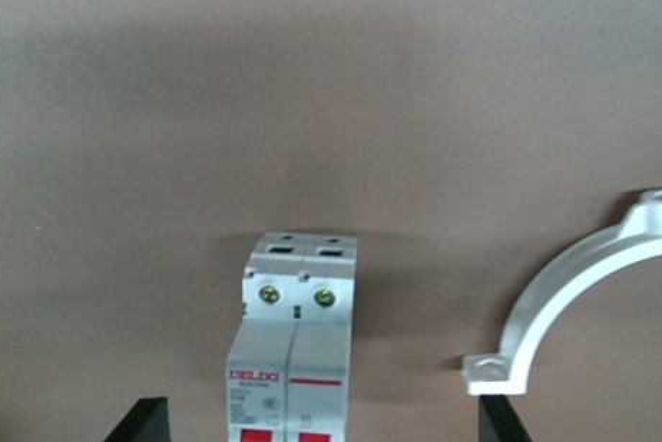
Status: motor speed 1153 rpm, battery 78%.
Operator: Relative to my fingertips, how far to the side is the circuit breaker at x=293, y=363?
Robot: 0.9 cm to the left
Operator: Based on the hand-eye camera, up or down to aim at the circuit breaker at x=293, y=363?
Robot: up
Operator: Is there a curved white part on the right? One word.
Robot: Yes
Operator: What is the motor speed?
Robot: The motor speed is 1153 rpm.
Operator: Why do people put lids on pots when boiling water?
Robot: A lid keeps the heat in so the water boils faster.
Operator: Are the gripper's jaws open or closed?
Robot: The gripper's jaws are open, with a wide gap between them.
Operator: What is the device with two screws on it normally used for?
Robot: It is normally used to cut off the electricity when a circuit is overloaded or shorted.
